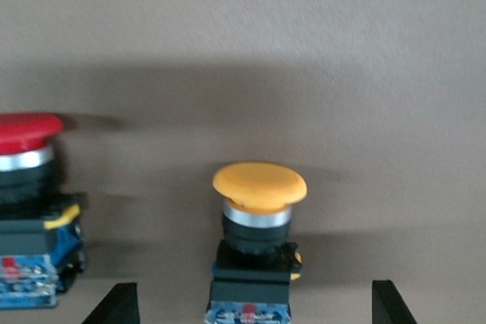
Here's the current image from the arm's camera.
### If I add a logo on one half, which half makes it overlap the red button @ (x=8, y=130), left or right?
left

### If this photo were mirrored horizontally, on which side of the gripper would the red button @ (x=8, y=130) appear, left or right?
right

